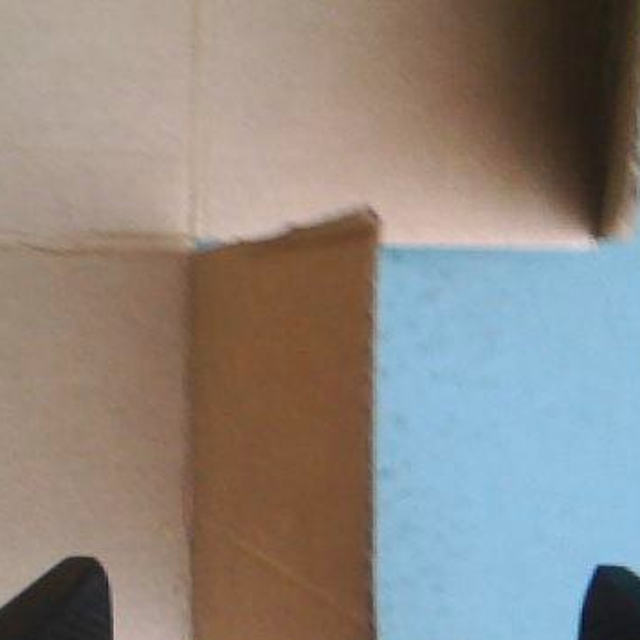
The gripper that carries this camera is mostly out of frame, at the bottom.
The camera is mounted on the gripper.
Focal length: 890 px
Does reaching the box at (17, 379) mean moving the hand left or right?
left
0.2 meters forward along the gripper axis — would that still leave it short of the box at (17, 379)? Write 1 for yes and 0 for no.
0
